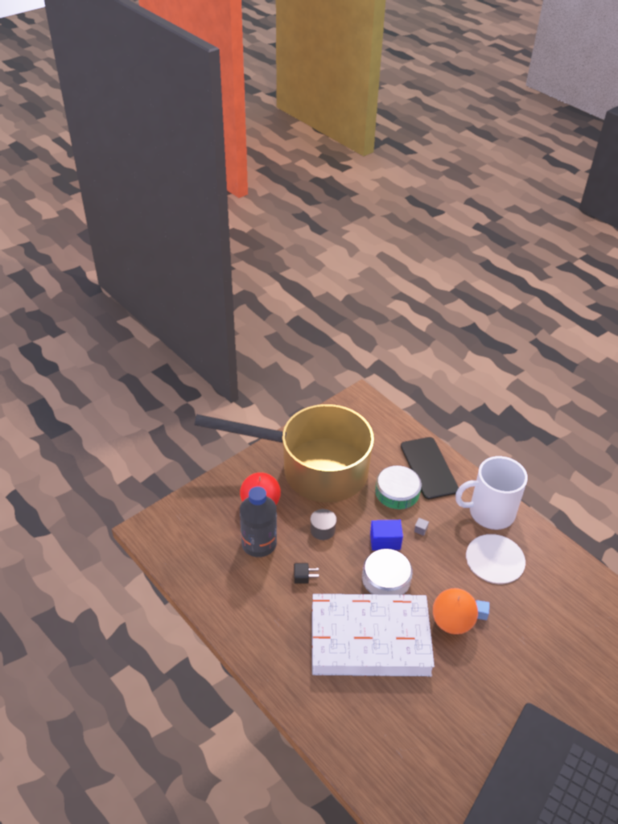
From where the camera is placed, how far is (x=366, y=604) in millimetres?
1409

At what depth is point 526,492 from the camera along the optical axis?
2.531 meters

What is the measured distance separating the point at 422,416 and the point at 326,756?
1.606 m

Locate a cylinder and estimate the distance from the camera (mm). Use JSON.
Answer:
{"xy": [323, 524], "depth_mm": 1523}

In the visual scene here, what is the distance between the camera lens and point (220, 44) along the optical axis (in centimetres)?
324.3

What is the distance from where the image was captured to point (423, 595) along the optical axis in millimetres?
1423

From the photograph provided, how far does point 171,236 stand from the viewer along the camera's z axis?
8.336 feet

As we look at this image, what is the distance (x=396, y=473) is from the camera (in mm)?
1607

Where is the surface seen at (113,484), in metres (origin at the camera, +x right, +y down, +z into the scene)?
(-0.584, 0.215, 2.523)

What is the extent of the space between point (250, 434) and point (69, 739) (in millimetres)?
938

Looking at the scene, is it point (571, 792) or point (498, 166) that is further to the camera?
point (498, 166)

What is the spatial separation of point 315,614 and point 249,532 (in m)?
0.183

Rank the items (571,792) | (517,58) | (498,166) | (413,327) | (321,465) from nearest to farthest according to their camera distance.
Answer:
(571,792) → (321,465) → (413,327) → (498,166) → (517,58)

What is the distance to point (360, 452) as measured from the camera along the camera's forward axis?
1.680 m

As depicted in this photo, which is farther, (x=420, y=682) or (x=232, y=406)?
(x=232, y=406)

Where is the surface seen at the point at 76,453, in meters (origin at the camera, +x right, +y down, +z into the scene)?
(-0.715, 0.128, 2.605)

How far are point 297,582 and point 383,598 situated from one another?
0.154m

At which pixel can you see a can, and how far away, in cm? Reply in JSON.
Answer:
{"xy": [397, 488], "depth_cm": 158.2}

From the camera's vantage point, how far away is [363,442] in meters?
1.655
